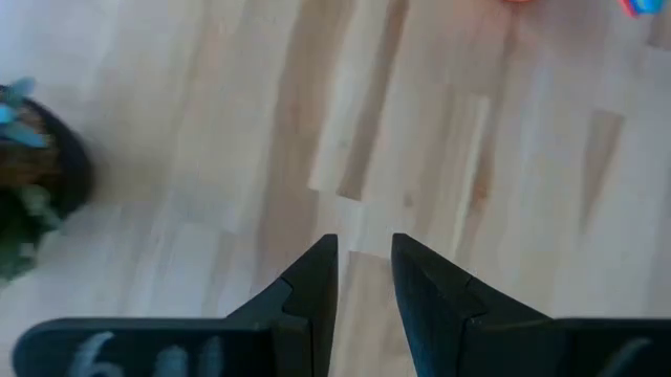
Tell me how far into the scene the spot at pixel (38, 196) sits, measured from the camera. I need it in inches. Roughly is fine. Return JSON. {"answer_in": 7}
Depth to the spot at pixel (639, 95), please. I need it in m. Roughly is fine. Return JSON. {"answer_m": 0.30}
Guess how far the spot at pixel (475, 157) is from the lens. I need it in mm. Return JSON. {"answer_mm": 286}
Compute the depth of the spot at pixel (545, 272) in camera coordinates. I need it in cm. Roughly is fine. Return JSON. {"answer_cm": 29}
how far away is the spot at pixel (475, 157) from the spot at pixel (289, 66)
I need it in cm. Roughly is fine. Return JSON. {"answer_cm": 17}
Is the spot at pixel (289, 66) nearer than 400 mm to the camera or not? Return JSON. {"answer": true}
